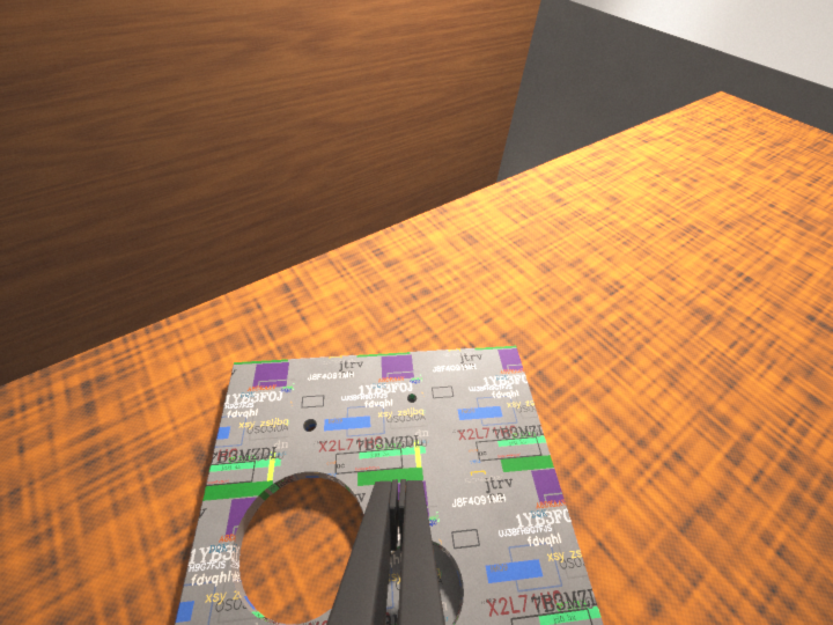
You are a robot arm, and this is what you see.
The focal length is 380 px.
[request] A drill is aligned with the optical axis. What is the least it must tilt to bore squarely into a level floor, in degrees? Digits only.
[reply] 38
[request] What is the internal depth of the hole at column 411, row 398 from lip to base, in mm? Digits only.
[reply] 6
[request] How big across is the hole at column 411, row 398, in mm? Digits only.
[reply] 5
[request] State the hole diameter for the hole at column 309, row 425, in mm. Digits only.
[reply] 7
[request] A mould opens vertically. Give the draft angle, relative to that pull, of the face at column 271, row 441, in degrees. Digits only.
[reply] 90
